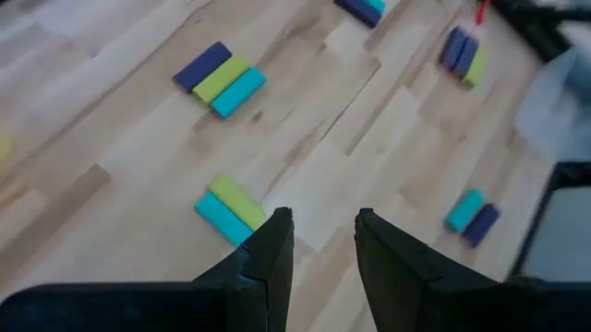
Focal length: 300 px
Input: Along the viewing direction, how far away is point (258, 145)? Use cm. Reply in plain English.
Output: It's roughly 38 centimeters from the lens.
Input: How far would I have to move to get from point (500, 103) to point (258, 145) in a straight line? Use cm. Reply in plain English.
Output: The distance is about 44 centimeters.
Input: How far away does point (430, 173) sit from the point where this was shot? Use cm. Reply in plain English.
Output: Maybe 45 centimeters.
